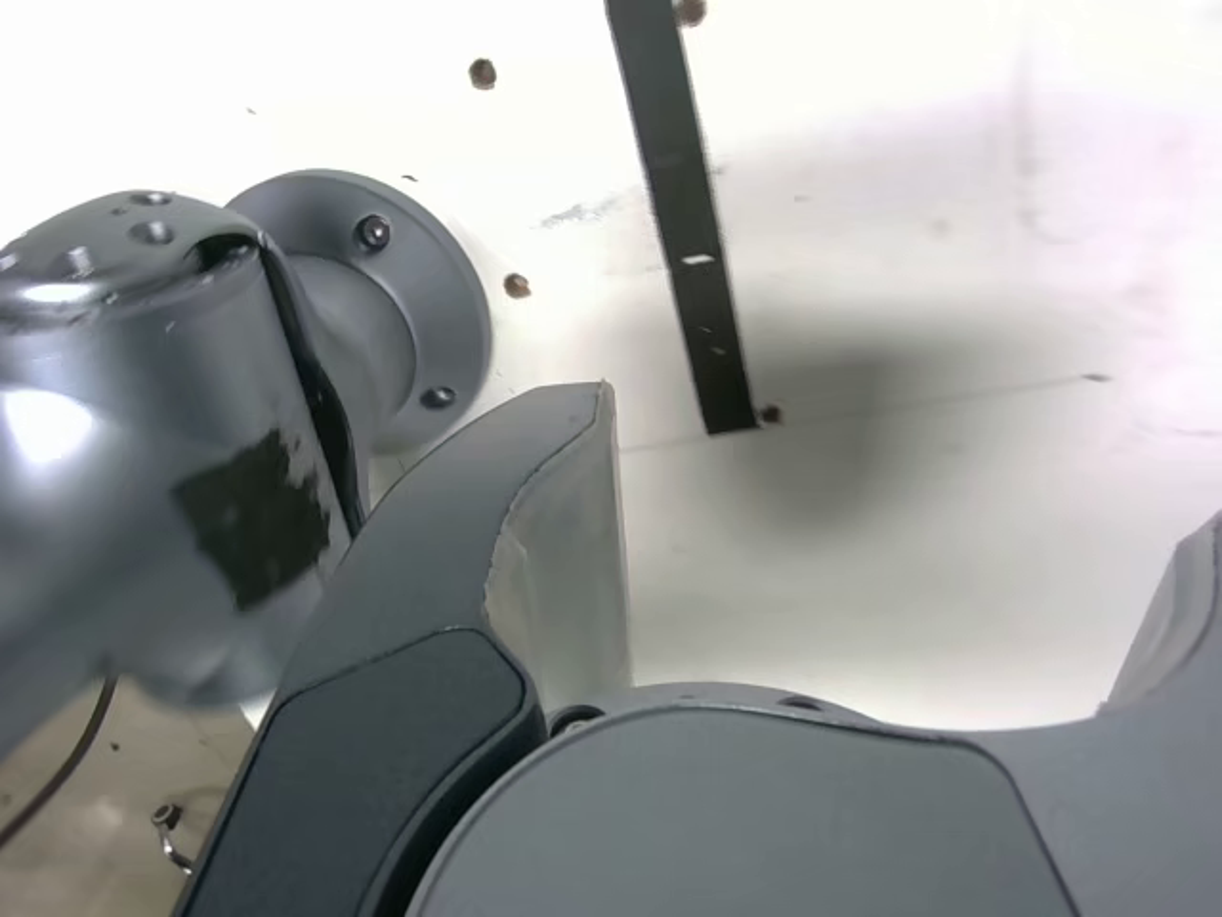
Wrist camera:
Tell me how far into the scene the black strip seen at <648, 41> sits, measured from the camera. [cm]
21.5
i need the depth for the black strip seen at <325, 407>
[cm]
19.4
